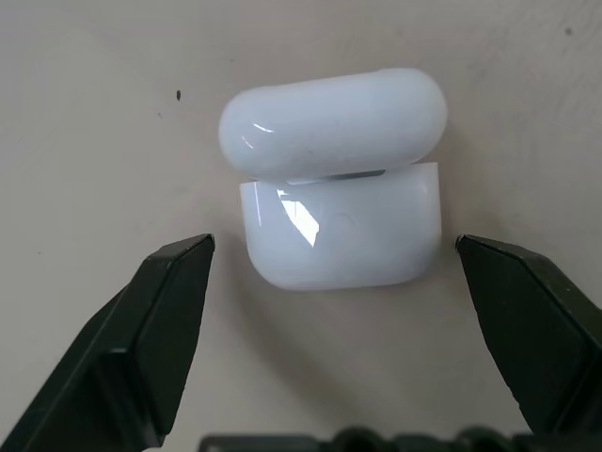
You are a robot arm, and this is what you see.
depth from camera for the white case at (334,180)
Depth: 0.087 metres.
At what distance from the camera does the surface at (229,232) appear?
0.110 metres.
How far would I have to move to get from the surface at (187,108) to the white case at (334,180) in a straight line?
About 0.056 metres.
